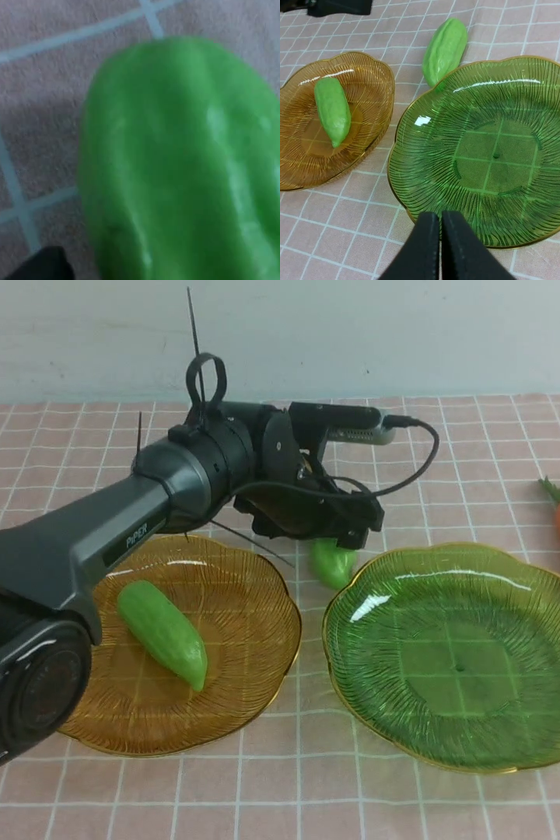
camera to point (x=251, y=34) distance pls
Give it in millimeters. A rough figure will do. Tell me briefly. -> The camera is 171 mm from point (x=251, y=34).
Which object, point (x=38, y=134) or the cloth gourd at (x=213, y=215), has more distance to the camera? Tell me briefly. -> Point (x=38, y=134) is the more distant one.
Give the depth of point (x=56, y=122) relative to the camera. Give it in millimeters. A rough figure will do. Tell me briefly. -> Approximately 163 mm.
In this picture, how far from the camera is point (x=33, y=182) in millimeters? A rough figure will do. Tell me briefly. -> I'd say 161 mm.
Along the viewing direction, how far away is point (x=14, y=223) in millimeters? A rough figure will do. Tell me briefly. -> Around 159 mm.
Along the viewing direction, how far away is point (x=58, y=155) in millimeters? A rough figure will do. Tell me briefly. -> Roughly 163 mm from the viewpoint.
